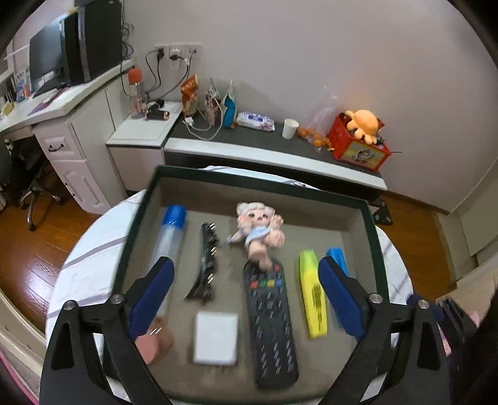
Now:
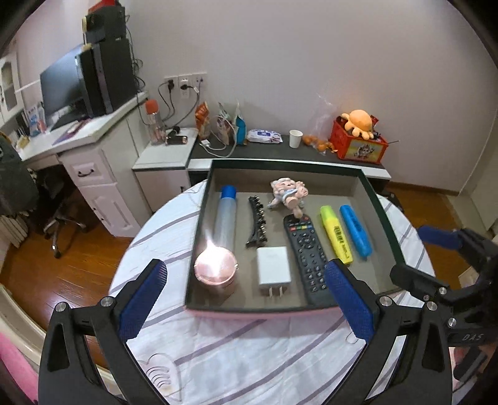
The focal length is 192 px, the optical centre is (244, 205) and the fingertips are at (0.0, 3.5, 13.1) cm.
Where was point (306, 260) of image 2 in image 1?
[263, 333]
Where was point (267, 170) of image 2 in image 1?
[235, 187]
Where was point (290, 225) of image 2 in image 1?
[252, 277]
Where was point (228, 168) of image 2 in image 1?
[181, 178]
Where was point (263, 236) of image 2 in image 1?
[210, 291]
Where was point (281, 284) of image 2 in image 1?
[221, 362]
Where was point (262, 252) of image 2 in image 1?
[203, 321]
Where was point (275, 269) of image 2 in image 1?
[216, 345]
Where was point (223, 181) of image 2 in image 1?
[173, 194]
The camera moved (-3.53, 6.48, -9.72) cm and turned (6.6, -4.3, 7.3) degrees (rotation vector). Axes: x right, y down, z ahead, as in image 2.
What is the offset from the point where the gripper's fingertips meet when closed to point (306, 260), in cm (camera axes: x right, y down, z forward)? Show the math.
Match in image 1: (263, 333)
Lens distortion: too large to triangulate
Depth by eye ≈ 23.5 cm
Right of the camera ≈ 8.1 cm
Down from the camera ≈ 7.2 cm
Offset = (right, down, depth) - fingertips = (8.1, 7.2, 23.5) - (0.0, 3.5, 13.1) = (8.1, 3.7, 10.4) cm
Between the fingers? no
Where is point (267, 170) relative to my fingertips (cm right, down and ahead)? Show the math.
Match in image 1: (235, 187)
Lens distortion: small
Corrected for the turn = (235, 187) rotated by (-6.6, 4.3, -7.3) degrees = (249, 209)
Parallax in y = 209 - 170 = 39 px
Pixels from centre = 209 - 205 = 4 px
Depth = (focal length * move down - pixels from centre * move ahead) / parallax = (192 * 6.48 - 4 * (-9.72)) / 39 = (1244.16 - (-38.88)) / 39 = 1283.04 / 39 = 32.9 cm
Right of the camera = (x - centre x) * depth / focal length = (267 - 244) * 32.9 / 192 = 3.9 cm
Down from the camera = (y - centre y) * depth / focal length = (170 - 205) * 32.9 / 192 = -6.0 cm
Offset = (right, down, depth) - fingertips = (3.9, -6.0, 32.9) - (0.0, 3.5, 13.1) = (3.9, -9.5, 19.8) cm
Between the fingers? no
